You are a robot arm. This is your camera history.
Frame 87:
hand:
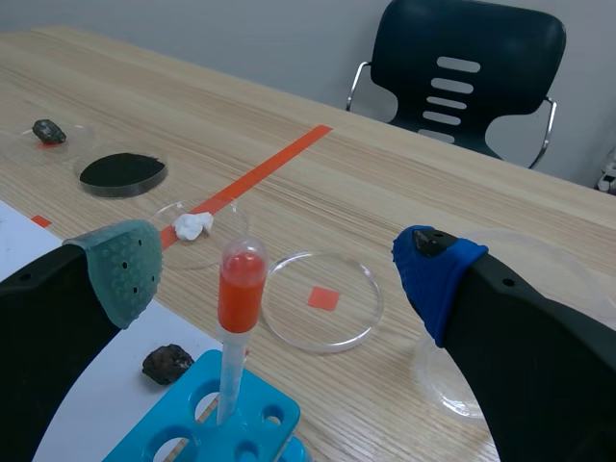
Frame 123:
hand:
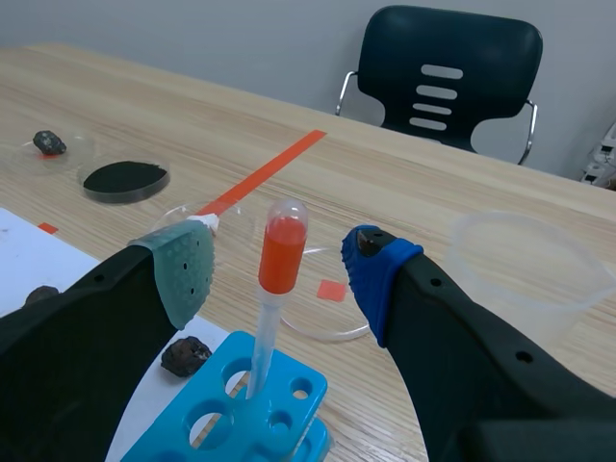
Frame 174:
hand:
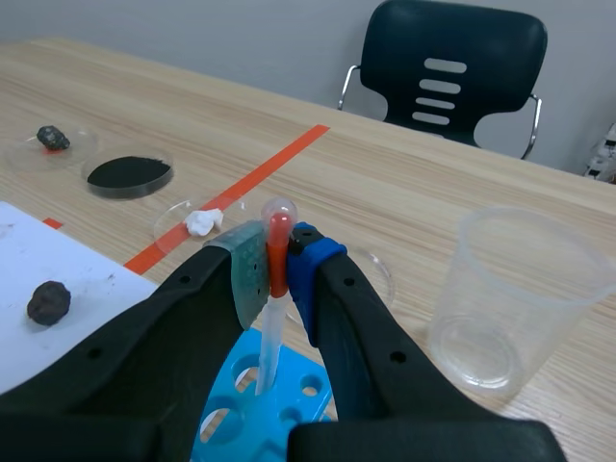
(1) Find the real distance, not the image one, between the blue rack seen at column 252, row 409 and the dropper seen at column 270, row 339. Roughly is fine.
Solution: 0.03 m
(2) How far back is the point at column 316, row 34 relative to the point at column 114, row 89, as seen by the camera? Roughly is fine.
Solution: 0.50 m
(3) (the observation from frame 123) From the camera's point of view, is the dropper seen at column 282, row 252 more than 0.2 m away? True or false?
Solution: false
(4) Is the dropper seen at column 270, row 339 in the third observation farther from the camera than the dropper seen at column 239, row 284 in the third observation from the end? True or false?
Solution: true
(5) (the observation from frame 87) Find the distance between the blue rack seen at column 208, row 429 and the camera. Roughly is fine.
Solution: 0.14 m
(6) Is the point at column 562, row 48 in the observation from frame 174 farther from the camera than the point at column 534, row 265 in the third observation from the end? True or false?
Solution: true
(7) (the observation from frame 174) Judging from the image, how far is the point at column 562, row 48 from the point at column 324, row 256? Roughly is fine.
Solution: 1.49 m
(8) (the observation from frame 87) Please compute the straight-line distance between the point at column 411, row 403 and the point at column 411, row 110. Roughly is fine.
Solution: 1.02 m
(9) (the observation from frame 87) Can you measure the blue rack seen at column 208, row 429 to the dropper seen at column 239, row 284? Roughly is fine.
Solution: 0.08 m
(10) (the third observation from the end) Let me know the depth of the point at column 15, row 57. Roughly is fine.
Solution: 0.61 m
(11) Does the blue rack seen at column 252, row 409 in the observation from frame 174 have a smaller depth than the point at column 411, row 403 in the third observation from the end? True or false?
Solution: true
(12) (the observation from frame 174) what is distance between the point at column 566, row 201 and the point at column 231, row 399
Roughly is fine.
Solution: 0.41 m
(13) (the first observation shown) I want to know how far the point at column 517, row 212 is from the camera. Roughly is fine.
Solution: 0.39 m
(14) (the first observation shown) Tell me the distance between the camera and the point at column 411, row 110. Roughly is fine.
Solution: 1.11 m
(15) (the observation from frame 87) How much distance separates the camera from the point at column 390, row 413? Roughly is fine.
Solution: 0.22 m
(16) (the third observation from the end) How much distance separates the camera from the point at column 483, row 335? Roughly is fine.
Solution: 0.09 m
